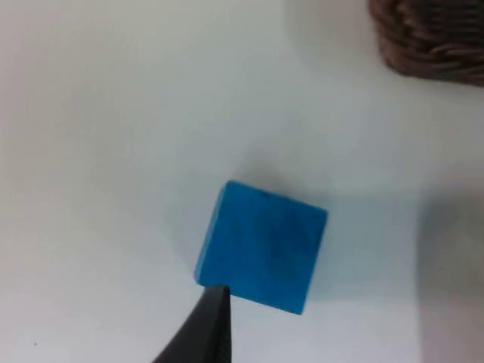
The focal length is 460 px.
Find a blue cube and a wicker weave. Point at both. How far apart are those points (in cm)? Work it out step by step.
Blue cube: pixel (261, 246), depth ≈ 20.4 cm
Wicker weave: pixel (431, 38), depth ≈ 20.2 cm
Difference in the image plane ≈ 11.6 cm
Depth difference = 20.4 - 20.2 = 0.2 cm
Total distance = √(difference in the image plane² + depth difference²) = √(11.6² + 0.2²) = 11.6 cm
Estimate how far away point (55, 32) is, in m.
0.250
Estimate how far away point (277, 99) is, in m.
0.263
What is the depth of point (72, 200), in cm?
24.1
